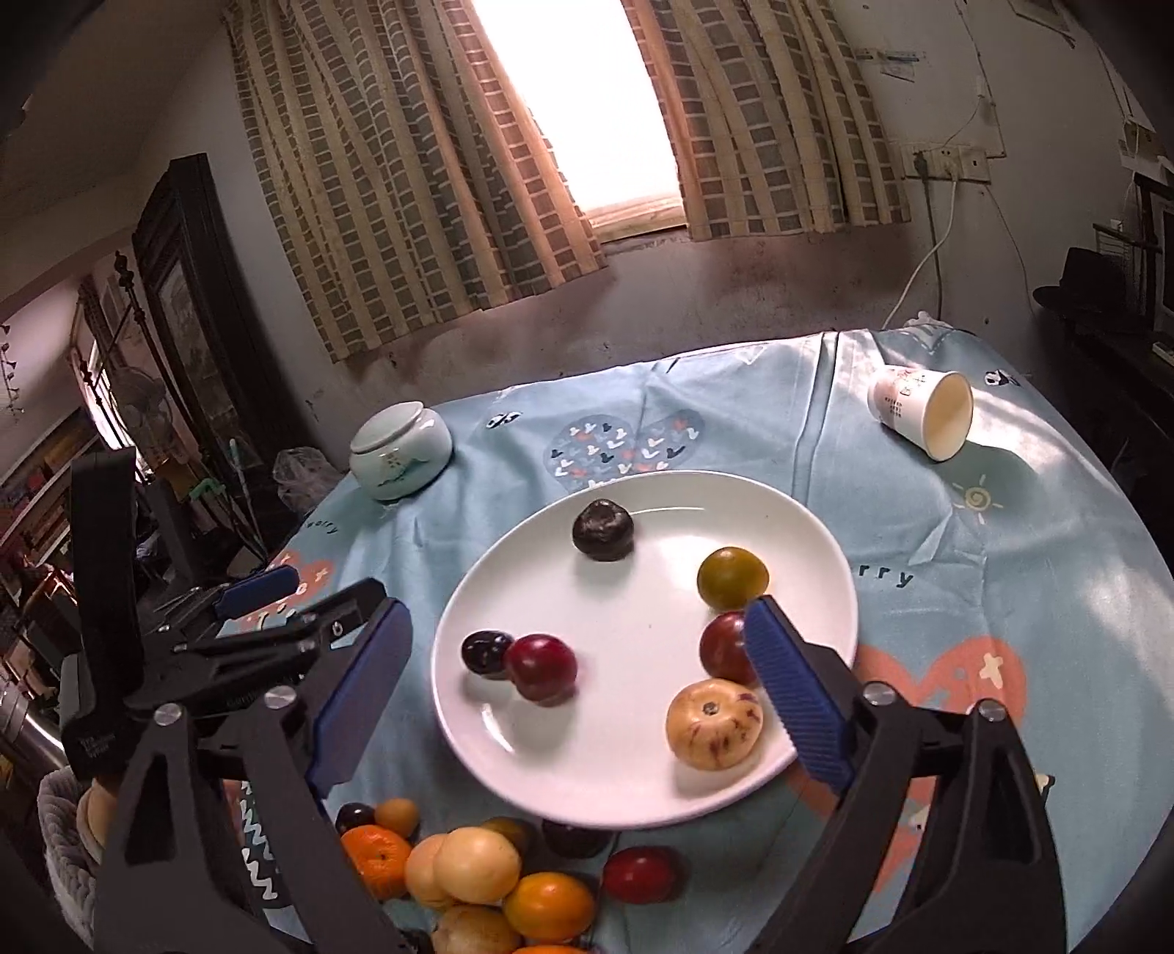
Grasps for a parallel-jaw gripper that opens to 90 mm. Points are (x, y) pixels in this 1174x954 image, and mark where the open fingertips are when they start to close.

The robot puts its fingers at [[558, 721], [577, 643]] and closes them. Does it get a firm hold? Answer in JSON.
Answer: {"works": true}

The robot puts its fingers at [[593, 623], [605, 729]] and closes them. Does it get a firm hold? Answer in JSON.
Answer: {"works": false, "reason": "slips"}

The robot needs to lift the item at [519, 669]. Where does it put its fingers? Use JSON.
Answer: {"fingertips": [[529, 732], [557, 633]]}

